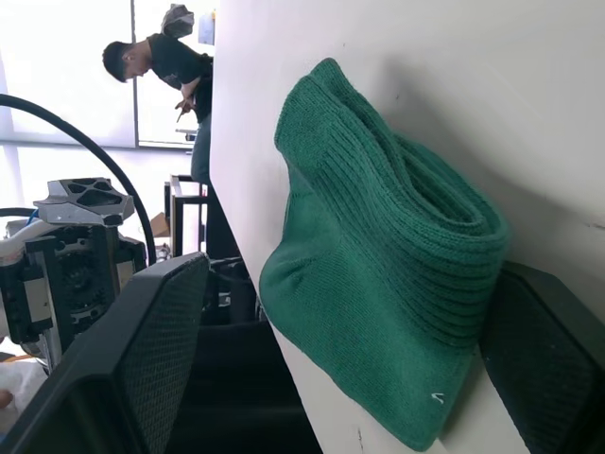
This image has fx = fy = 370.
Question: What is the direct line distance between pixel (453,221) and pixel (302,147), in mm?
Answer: 57 mm.

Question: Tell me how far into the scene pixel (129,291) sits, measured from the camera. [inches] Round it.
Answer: 3 in.

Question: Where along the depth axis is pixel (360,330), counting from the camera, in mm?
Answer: 131 mm.

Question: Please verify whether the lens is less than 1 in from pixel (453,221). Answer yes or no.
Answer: No.

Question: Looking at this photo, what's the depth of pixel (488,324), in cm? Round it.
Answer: 8 cm.

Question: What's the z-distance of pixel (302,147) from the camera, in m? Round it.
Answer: 0.12 m.

